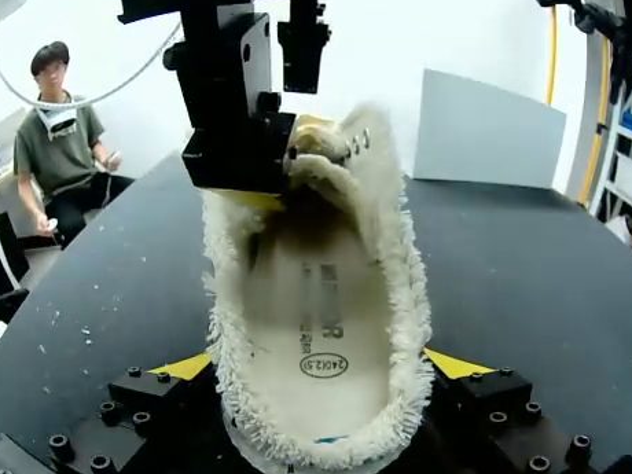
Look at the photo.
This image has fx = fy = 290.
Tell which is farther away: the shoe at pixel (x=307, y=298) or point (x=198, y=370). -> the shoe at pixel (x=307, y=298)
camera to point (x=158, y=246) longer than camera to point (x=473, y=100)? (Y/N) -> N
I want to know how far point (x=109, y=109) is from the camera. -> 124 centimetres
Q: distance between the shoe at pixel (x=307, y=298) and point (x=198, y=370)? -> 6 centimetres
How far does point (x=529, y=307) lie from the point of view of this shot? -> 15 centimetres
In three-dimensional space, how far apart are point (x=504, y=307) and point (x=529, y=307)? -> 2 centimetres
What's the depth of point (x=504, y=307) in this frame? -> 15 centimetres
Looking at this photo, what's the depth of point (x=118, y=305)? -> 15 centimetres
